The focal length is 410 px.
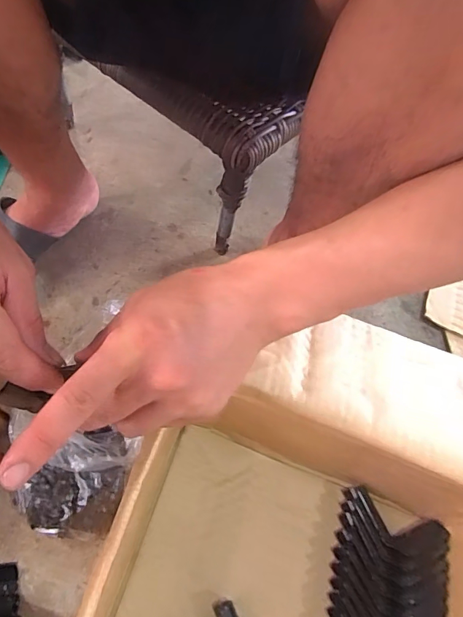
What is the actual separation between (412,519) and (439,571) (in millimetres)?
51

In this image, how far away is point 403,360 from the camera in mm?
424

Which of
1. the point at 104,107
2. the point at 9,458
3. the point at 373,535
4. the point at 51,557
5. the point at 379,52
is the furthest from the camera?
the point at 104,107

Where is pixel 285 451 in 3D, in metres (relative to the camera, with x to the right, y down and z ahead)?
(0.048, 0.147, 0.456)

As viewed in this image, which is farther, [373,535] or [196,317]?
[373,535]

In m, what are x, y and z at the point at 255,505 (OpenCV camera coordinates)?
(0.017, 0.196, 0.438)

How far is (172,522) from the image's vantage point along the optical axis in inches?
16.88

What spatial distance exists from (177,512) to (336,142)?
1.237 feet

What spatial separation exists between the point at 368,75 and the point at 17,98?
271 millimetres

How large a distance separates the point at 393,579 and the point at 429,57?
415mm

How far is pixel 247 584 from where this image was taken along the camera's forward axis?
1.339 feet

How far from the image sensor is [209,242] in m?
0.603

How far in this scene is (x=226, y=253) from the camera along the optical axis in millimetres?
593

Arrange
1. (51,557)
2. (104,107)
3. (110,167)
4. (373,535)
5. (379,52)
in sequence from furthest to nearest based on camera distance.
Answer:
(104,107) → (110,167) → (373,535) → (51,557) → (379,52)

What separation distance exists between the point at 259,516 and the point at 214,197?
446mm

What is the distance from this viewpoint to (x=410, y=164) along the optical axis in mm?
264

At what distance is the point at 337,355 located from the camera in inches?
15.64

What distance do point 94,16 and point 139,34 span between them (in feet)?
0.142

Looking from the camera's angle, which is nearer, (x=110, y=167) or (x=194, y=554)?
(x=194, y=554)

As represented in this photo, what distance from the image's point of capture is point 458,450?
1.232ft

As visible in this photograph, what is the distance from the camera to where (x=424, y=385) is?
41.1 centimetres

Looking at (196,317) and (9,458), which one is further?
(196,317)

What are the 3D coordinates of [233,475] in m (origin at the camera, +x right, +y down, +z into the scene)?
(-0.005, 0.173, 0.448)
